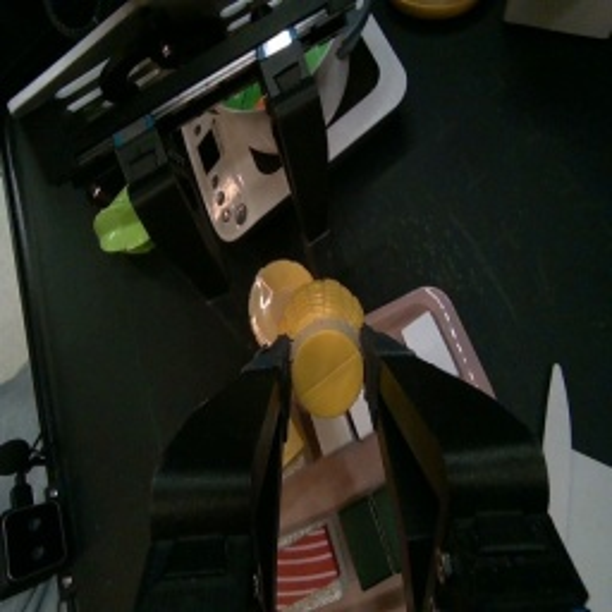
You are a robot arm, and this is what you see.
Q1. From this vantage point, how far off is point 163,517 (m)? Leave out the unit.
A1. 0.071

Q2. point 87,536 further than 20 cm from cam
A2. yes

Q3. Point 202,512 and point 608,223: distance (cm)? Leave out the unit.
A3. 31.1

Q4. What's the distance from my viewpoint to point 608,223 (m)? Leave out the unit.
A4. 0.262

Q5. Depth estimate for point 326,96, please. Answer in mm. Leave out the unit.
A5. 291

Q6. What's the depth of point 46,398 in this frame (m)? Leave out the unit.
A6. 0.404

